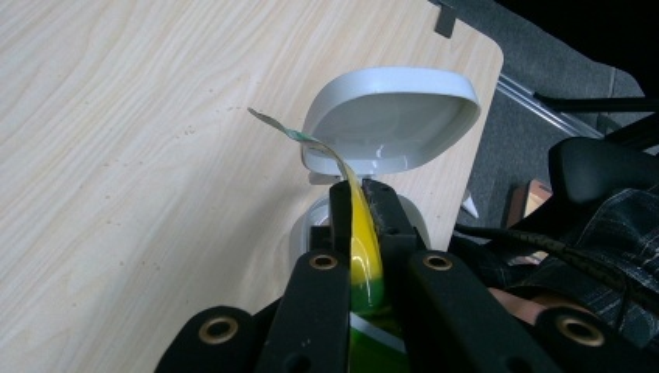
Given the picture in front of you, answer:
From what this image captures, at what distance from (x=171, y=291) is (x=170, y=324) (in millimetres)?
22

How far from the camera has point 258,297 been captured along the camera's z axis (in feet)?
0.840

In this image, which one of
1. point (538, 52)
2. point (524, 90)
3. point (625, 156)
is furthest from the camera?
point (538, 52)

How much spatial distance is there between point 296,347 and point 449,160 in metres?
0.320

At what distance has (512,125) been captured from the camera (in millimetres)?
1266

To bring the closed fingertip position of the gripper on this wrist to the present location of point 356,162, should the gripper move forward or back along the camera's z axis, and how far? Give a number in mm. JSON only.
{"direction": "forward", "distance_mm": 74}

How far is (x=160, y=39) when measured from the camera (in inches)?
11.97

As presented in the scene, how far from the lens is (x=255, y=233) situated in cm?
27.1

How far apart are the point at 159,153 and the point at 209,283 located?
0.369 feet

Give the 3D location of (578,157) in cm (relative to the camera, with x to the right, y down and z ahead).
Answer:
(26.5, -3.1, 35.6)

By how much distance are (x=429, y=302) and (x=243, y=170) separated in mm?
244

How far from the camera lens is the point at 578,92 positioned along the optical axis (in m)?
1.431

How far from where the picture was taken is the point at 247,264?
0.858ft

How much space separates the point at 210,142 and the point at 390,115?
0.184m

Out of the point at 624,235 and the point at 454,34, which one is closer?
the point at 624,235

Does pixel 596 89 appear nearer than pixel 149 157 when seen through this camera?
No

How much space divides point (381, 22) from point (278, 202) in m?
0.241

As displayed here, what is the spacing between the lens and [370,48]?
1.188 feet

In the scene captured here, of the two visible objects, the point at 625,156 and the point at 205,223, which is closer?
the point at 205,223

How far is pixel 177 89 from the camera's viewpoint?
0.293 m

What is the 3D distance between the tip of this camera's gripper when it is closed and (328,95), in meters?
0.045

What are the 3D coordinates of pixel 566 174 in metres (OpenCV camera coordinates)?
(0.244, -0.012, 0.345)

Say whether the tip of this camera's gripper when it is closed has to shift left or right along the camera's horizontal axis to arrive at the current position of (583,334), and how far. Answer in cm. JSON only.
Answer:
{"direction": "right", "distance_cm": 3.3}

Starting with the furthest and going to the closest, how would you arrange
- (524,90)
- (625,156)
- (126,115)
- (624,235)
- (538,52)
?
1. (538,52)
2. (524,90)
3. (625,156)
4. (126,115)
5. (624,235)

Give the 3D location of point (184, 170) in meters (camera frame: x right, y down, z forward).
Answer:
(-0.118, -0.013, 0.272)

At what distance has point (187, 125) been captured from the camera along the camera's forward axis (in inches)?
11.23

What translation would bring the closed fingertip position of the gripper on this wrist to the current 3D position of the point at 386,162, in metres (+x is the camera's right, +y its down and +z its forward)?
(0.022, -0.021, 0.077)
